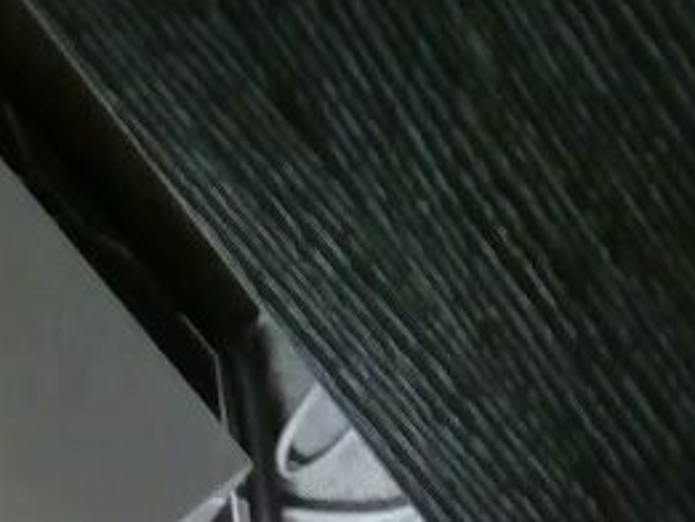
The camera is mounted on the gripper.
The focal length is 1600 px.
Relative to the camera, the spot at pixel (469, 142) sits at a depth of 37.9 cm.
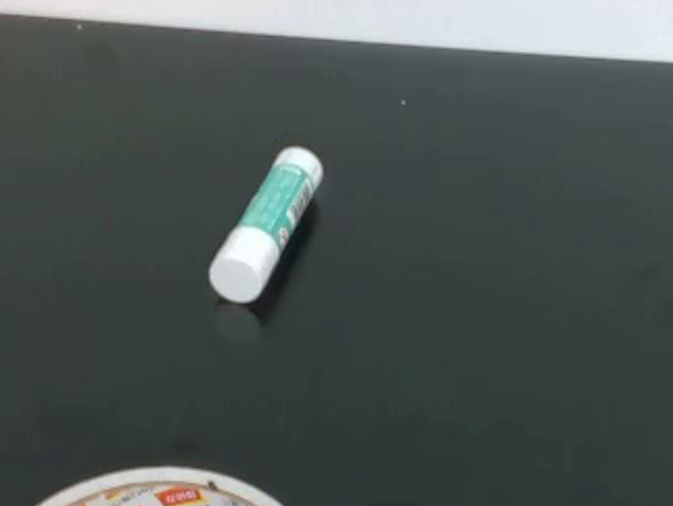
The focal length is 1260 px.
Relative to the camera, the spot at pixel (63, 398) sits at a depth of 43.1 cm.
